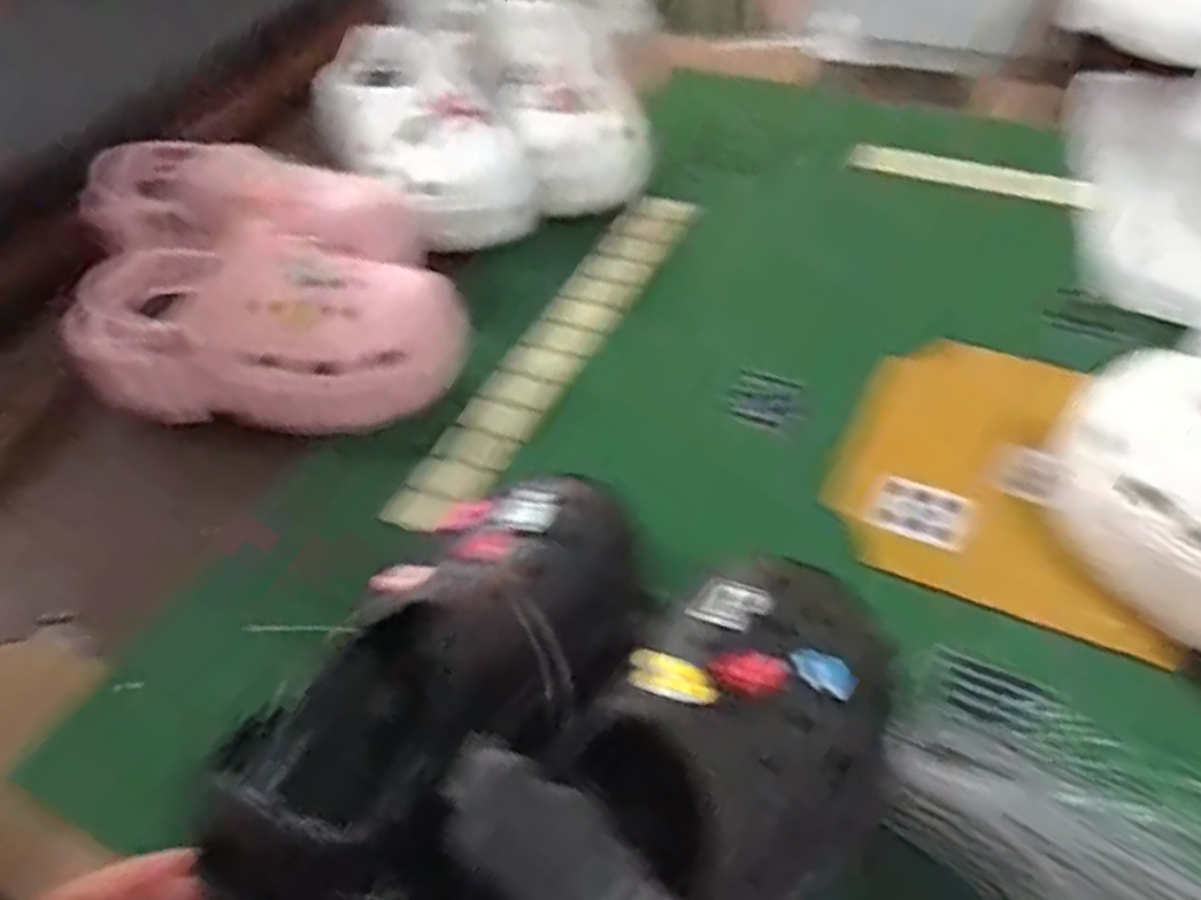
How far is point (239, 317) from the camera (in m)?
0.542
